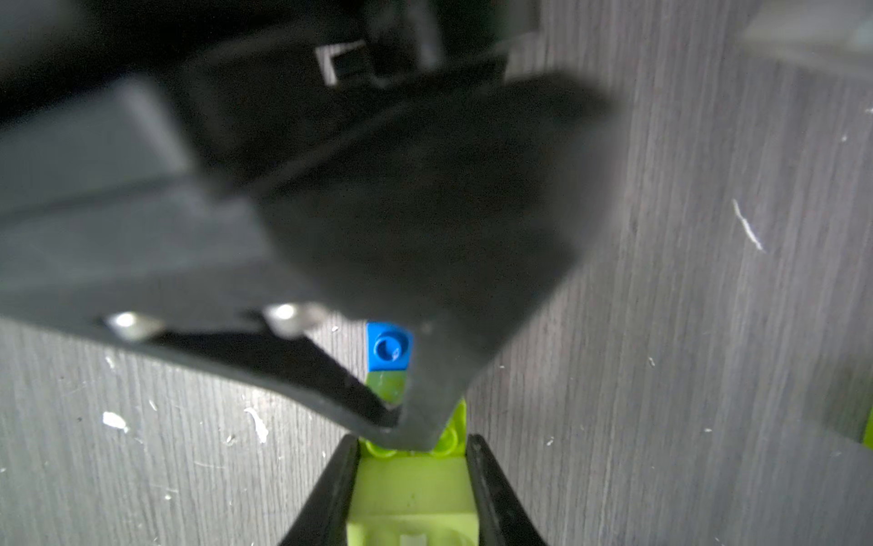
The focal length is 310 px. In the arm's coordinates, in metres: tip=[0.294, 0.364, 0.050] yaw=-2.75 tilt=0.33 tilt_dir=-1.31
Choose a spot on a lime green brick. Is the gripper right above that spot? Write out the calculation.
Lime green brick: pixel (413, 503)
Spot straight below the gripper: (424, 449)
Gap right in the picture ≈ -0.004 m
Gap up in the picture ≈ 0.002 m
Picture right, in the arm's axes = (cos(yaw), sin(yaw)) = (cos(-2.75), sin(-2.75)) = (-0.924, -0.382)
Picture up, in the arm's axes = (-sin(yaw), cos(yaw)) = (0.382, -0.924)
Move = gap right * picture right + gap up * picture up = -0.004 * (-0.924, -0.382) + 0.002 * (0.382, -0.924) = (0.004, 0.000) m
Goal = tip + move = (0.294, 0.364) + (0.004, 0.000) = (0.298, 0.364) m
Length of the move = sqrt(0.004^2 + 0.000^2) = 0.004 m
Lined up (within 0.02 m)? 0.004 < 0.02, so yes
